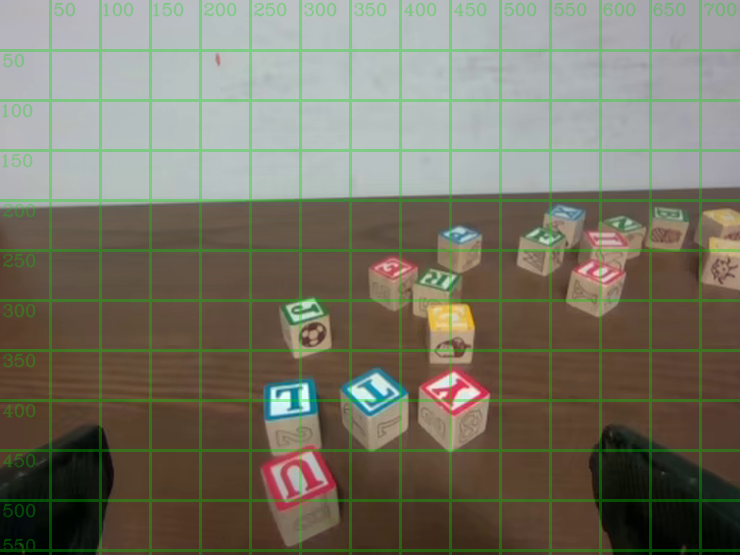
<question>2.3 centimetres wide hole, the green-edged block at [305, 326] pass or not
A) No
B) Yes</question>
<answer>A) No</answer>
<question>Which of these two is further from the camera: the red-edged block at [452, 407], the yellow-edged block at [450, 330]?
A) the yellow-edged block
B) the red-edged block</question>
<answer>A) the yellow-edged block</answer>
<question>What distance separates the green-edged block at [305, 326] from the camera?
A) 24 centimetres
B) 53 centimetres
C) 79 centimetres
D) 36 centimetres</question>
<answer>D) 36 centimetres</answer>
